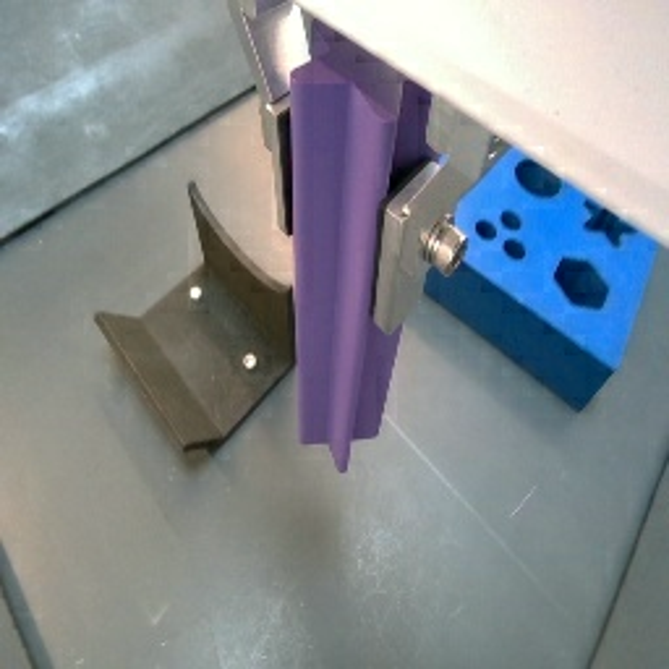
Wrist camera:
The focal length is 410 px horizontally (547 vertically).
From where this photo was taken, how far away is the spot at pixel (275, 403)? I need it in inches.

The spot at pixel (275, 403) sits about 12.8 inches away.

What depth does the camera see the spot at pixel (207, 531) at? I need it in inches.

The camera is 11.1 inches from the spot at pixel (207, 531).

Not the pixel distance, the real one: how far is the spot at pixel (338, 171) from the spot at pixel (445, 50)? I need it in inches.

Around 2.0 inches, point to point.

From the camera, how far is the spot at pixel (489, 325)? I need it in inches.

Roughly 13.6 inches.

Depth of the spot at pixel (338, 171) minus depth of the spot at pixel (445, 50)? I need it in inches.

Just about 1.9 inches.

Depth-wise, which is further back, the spot at pixel (571, 393) or the spot at pixel (192, 550)?

Farther: the spot at pixel (571, 393)

